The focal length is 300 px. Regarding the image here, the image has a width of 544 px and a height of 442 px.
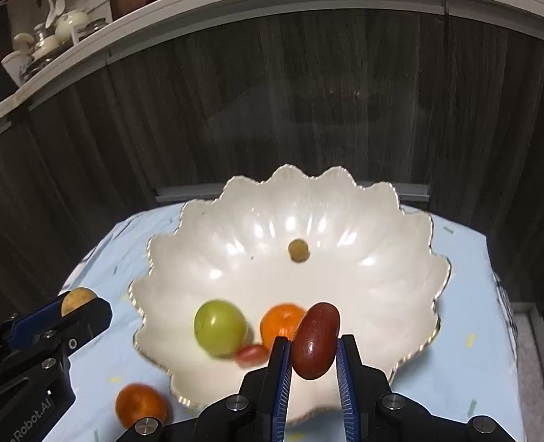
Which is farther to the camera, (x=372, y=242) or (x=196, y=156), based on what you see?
(x=196, y=156)

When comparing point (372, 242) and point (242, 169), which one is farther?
point (242, 169)

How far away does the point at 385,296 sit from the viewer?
262 millimetres

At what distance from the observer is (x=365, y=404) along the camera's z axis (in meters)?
0.066

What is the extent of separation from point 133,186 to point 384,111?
0.563 meters

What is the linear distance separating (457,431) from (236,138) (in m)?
0.536

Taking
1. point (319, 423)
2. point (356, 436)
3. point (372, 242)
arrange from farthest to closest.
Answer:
point (372, 242) > point (319, 423) > point (356, 436)

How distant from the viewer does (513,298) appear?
589 mm

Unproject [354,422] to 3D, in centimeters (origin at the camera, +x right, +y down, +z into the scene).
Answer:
(2.0, 5.1, 6.2)

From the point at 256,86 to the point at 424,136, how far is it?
0.937ft

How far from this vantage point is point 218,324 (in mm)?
232

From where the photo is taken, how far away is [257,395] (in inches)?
2.95

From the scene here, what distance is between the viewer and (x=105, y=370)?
0.848ft

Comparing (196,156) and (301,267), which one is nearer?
(301,267)

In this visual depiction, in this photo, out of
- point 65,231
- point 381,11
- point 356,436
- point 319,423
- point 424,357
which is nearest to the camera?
point 356,436

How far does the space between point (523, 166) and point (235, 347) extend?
54.4 centimetres

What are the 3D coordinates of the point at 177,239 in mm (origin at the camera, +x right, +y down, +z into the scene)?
(-104, 18, 323)

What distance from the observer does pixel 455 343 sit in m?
0.212

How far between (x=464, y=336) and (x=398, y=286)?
0.079 metres

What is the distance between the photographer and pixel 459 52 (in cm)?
33.2

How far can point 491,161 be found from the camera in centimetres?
41.7

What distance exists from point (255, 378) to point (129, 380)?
0.789ft

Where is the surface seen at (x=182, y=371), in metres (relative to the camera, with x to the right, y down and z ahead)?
(-0.073, 0.113, 0.206)
